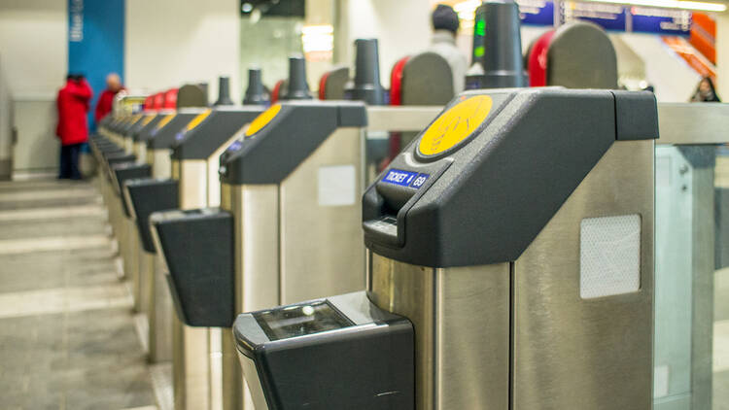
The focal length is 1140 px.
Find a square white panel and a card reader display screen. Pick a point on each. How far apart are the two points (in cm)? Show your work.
Square white panel: pixel (609, 256), depth ~ 172.7 cm
Card reader display screen: pixel (300, 321), depth ~ 169.6 cm
Difference in the image plane ~ 47.7 cm
Depth difference = 172.7 - 169.6 = 3.1 cm
Distance = sqrt(difference in the image plane**2 + depth difference**2) = sqrt(47.7**2 + 3.1**2) = 47.8 cm
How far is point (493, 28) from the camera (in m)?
1.979
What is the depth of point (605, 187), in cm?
170.6
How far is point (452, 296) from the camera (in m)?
1.642
